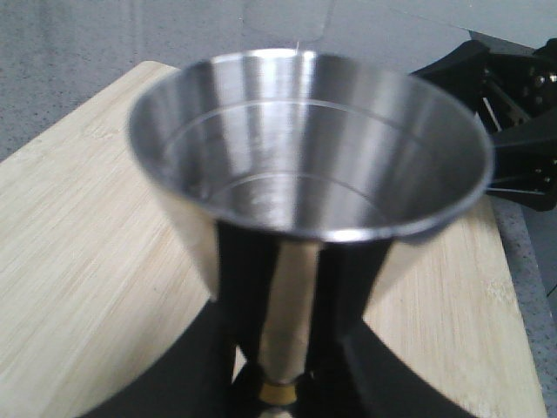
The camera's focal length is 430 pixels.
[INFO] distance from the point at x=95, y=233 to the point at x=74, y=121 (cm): 10.2
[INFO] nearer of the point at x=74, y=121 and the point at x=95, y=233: point at x=95, y=233
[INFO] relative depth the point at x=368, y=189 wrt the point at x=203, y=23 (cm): -39.9
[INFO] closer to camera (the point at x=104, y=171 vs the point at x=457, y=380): point at x=457, y=380
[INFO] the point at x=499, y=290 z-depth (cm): 22.2
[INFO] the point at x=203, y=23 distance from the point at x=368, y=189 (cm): 45.8
